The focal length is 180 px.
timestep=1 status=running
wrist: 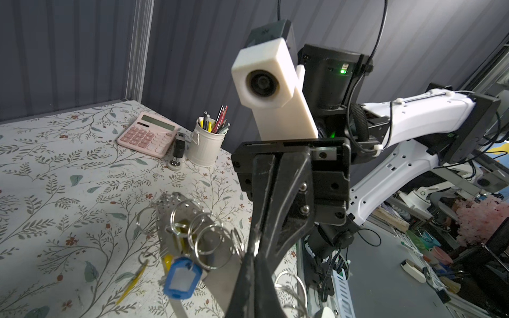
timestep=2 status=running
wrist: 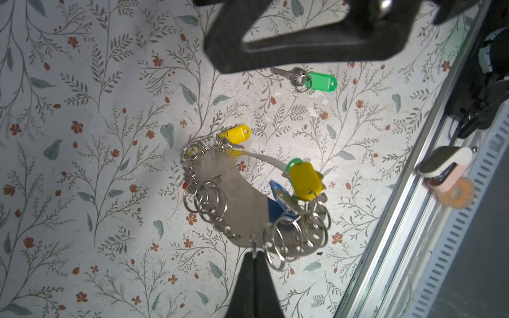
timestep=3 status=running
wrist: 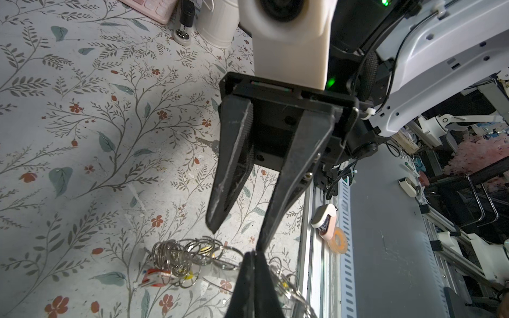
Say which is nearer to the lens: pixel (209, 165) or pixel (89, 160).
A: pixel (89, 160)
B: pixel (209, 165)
A
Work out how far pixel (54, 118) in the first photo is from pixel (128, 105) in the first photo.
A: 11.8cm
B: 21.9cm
B
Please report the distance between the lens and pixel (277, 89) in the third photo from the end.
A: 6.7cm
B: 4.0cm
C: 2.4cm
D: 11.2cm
D
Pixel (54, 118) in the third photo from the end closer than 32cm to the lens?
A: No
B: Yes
A
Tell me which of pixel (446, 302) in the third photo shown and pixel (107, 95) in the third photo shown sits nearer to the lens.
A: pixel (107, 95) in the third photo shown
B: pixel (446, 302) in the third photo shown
A
